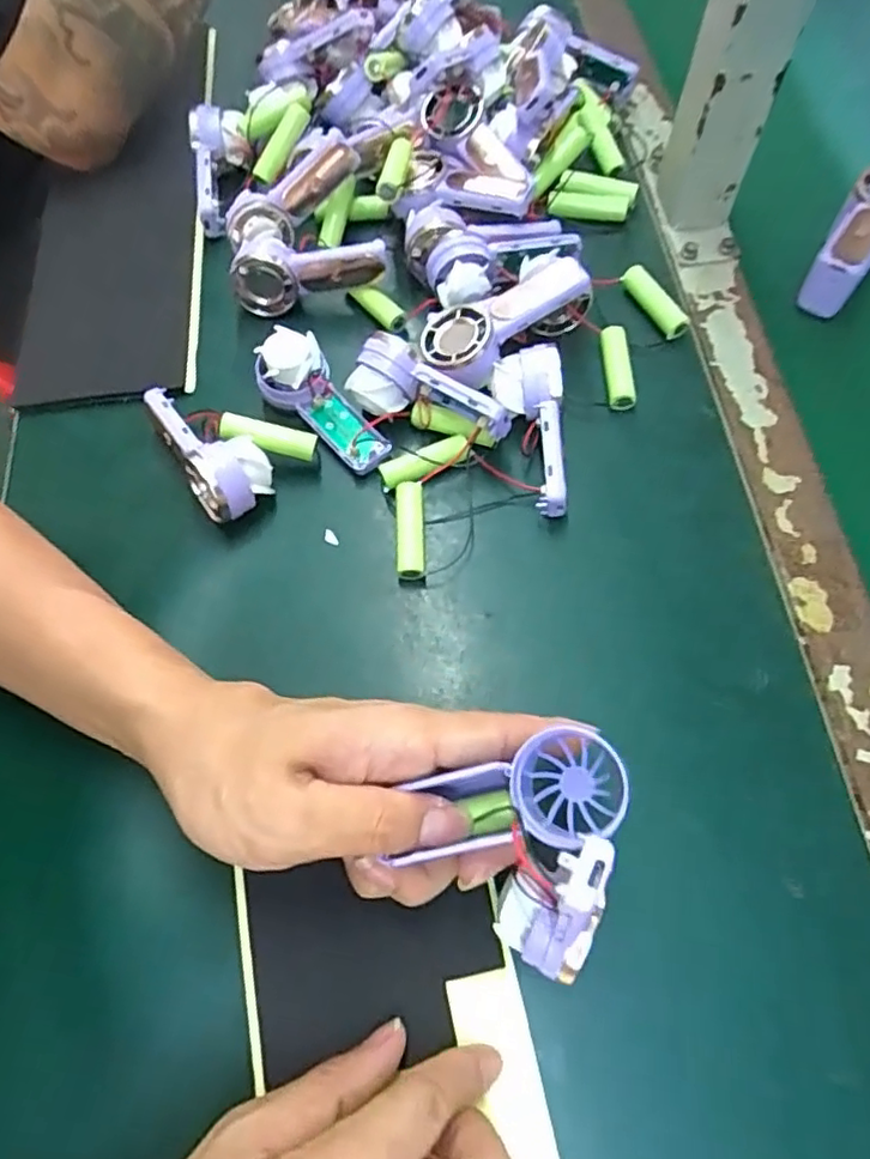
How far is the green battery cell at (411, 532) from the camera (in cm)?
36.6
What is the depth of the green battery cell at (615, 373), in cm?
40.3
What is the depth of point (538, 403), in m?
0.36
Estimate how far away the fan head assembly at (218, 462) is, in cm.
37.8
